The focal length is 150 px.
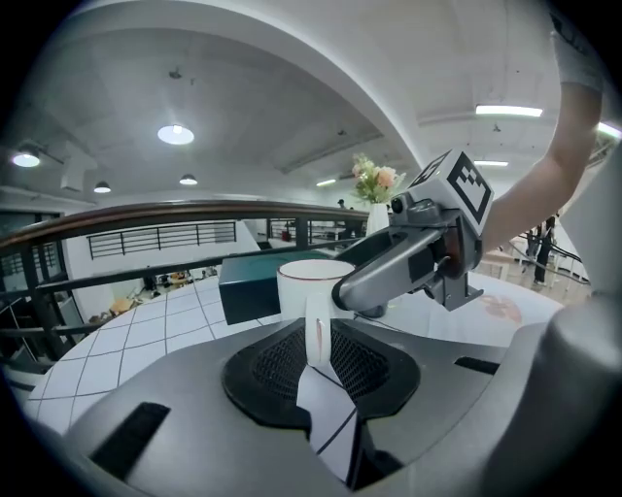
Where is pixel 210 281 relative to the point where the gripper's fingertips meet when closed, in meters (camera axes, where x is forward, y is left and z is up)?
(0.218, 0.279, -0.033)

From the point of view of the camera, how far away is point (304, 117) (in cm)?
260.9

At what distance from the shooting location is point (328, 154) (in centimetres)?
416.8

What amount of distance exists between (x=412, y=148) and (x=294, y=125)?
8.627ft

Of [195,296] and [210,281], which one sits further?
[210,281]

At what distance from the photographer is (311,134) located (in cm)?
327.4

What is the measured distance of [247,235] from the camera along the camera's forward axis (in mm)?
4611

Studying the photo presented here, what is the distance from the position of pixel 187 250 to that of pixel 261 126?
4741mm

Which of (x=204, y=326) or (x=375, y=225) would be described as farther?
(x=375, y=225)

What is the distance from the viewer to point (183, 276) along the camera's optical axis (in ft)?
16.815

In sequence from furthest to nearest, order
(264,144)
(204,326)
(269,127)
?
(264,144) → (269,127) → (204,326)

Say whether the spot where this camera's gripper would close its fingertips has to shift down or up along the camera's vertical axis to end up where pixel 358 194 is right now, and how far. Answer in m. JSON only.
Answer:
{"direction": "up", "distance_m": 0.230}

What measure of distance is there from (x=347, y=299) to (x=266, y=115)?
12.728ft

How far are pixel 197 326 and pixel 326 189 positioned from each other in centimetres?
670.7

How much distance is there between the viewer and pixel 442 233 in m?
0.105

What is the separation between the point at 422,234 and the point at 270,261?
0.842 feet

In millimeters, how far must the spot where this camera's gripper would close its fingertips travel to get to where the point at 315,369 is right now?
74

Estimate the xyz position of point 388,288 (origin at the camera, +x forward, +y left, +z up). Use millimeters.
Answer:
(101, -54, -31)

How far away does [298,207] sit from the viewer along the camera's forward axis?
2.374 ft

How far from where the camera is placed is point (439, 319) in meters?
0.190

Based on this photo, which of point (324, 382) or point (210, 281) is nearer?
point (324, 382)

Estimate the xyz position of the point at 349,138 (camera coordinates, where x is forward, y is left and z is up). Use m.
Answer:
(3.382, -0.917, 2.963)

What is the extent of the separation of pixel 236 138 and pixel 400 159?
5.042m

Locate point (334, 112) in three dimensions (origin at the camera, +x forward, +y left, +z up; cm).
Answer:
(237.7, -40.0, 280.3)

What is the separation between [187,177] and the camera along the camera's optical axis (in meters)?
3.055

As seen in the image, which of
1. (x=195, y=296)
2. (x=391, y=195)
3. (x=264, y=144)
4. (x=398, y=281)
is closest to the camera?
(x=398, y=281)

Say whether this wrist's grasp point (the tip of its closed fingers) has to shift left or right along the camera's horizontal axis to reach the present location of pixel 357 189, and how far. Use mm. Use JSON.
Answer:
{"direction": "right", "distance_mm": 132}
